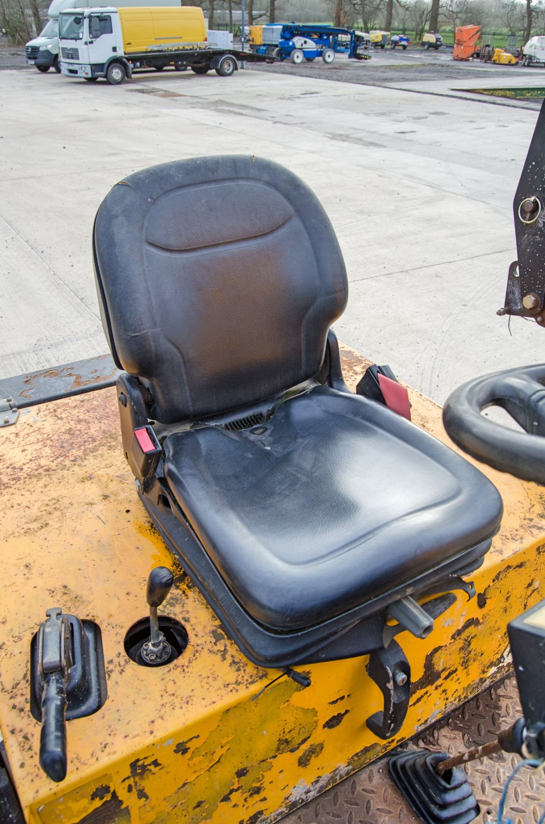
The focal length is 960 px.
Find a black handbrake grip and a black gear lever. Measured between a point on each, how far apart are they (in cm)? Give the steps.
Black handbrake grip: at (53, 728), depth ≈ 118.9 cm
Black gear lever: at (155, 601), depth ≈ 130.7 cm
Gap in the image plane ≈ 17.4 cm
Depth gap = 130.7 − 118.9 = 11.8 cm
Total distance = √(gap in the image plane² + depth gap²) = √(17.4² + 11.8²) = 21.0 cm
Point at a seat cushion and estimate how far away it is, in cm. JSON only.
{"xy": [325, 505], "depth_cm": 141.6}
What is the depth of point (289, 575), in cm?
127.3
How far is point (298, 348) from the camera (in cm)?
174.9
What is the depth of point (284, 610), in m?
1.25
